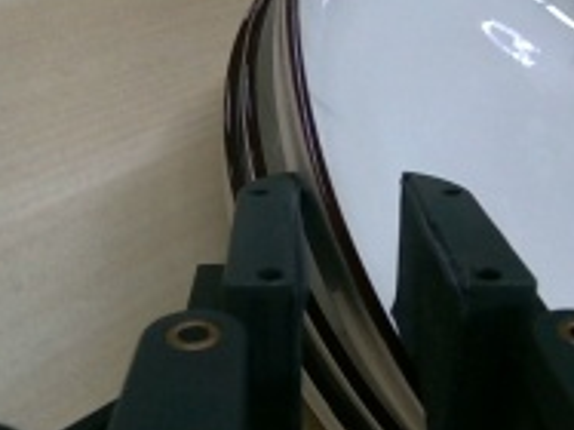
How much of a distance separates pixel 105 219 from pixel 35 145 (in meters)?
0.023

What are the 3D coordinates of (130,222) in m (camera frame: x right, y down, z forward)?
(-0.035, 0.002, 0.152)

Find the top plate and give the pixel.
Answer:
[523,109]

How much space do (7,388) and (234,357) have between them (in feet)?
0.252

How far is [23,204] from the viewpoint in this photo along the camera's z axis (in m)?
0.140

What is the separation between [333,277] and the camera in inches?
3.74

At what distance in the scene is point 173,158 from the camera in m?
0.166

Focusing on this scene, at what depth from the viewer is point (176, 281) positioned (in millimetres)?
150

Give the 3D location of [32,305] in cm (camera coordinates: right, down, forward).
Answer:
(-5.0, 1.8, 13.2)

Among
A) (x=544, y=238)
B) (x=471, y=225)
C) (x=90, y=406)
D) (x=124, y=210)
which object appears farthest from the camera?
(x=544, y=238)

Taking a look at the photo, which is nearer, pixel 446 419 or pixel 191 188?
pixel 446 419

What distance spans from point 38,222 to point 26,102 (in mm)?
31

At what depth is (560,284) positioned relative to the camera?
0.581 feet

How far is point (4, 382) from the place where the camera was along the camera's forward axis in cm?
12.3

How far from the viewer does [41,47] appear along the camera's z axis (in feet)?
0.529

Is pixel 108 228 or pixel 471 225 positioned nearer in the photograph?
pixel 471 225

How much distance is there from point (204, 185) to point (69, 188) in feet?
0.110

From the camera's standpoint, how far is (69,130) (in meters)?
0.154
